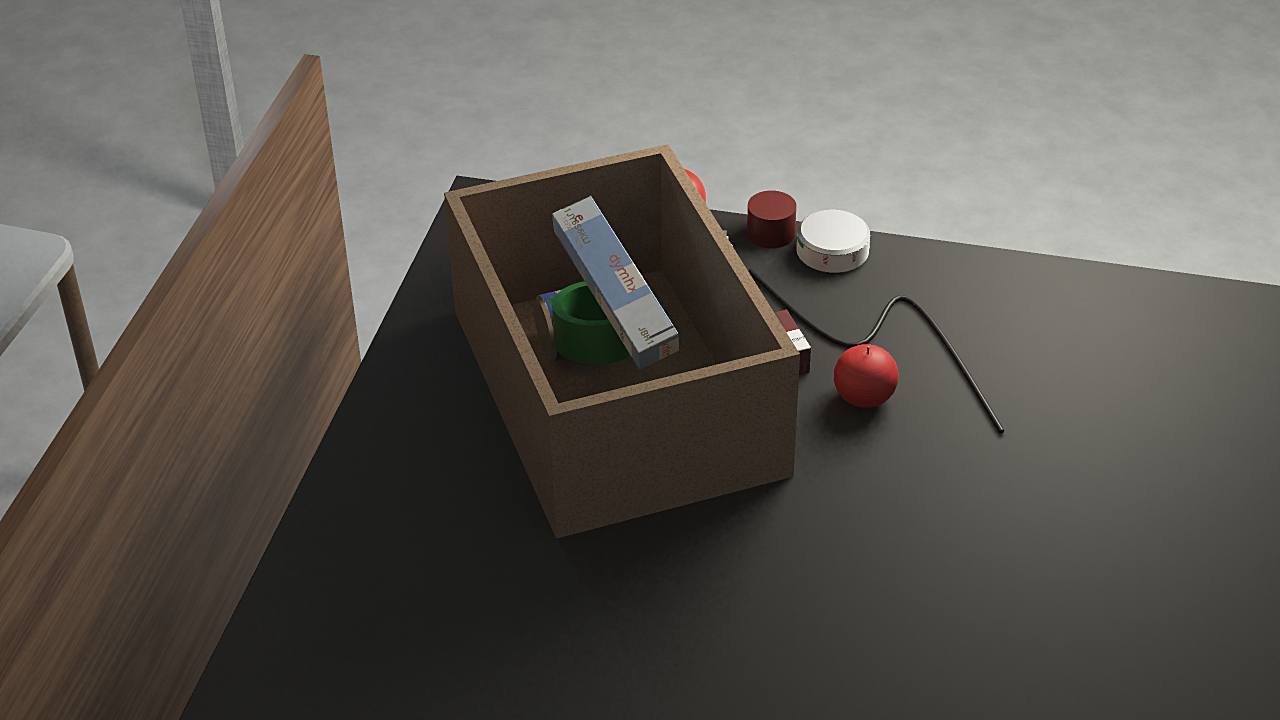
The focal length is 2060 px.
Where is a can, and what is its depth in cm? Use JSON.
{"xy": [833, 241], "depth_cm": 239.0}
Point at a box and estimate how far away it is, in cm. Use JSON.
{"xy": [615, 282], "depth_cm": 212.5}
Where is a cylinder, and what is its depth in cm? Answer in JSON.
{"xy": [771, 219], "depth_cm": 241.1}
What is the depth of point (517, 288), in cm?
234.9
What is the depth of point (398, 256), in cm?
353.0
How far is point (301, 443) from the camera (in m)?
2.637
